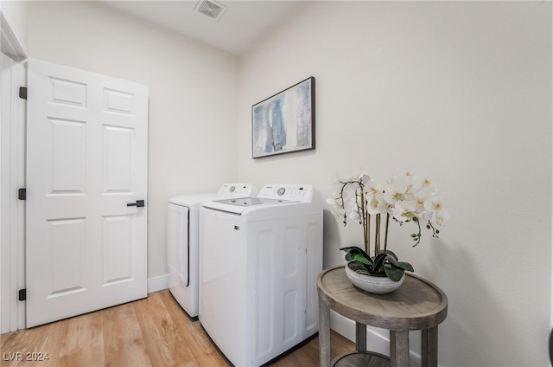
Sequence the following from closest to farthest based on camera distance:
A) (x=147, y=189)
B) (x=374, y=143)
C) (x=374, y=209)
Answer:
(x=374, y=209)
(x=374, y=143)
(x=147, y=189)

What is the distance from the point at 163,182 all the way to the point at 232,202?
3.64ft

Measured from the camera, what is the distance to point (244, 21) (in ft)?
6.88

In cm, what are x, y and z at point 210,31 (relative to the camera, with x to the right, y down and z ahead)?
(-66, -152, 226)

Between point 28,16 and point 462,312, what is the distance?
3296 mm

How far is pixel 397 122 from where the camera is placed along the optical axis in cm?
128

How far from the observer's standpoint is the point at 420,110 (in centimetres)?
119

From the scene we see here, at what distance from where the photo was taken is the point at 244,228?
1.17 m

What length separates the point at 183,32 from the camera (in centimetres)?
229

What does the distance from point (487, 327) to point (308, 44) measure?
205 cm

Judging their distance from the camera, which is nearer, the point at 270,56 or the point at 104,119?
the point at 104,119

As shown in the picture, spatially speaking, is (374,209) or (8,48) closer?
(374,209)

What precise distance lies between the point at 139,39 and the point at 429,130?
2.51 m

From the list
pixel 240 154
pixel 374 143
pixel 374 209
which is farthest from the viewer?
pixel 240 154

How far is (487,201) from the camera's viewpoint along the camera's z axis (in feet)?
3.22

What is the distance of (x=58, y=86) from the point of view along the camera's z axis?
1693mm

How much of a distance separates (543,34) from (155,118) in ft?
8.36

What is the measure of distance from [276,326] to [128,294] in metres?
1.44

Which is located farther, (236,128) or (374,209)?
(236,128)

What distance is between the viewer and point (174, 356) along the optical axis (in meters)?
1.35

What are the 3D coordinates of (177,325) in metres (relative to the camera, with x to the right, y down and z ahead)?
(-0.73, 1.04, 1.65)

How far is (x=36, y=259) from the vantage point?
1.63m

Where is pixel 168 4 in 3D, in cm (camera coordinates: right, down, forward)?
(-93, -153, 193)
